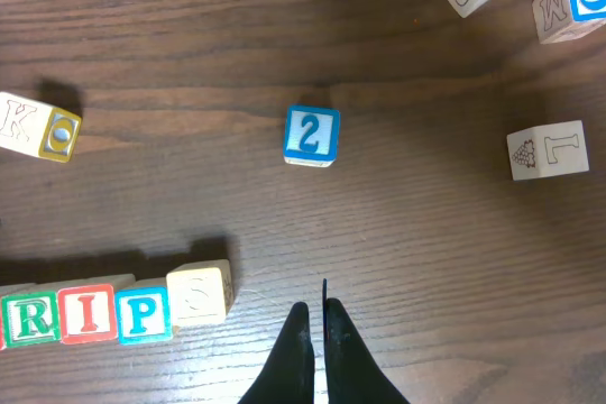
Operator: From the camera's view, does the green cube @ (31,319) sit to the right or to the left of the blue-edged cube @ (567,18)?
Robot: Left.
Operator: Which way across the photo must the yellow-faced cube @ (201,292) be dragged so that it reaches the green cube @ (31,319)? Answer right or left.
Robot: Left.
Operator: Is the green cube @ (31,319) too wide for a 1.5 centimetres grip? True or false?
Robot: True.
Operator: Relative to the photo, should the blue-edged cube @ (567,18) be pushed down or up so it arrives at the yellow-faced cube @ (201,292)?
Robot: Down.
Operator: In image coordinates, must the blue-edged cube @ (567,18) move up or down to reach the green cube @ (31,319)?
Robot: Down.
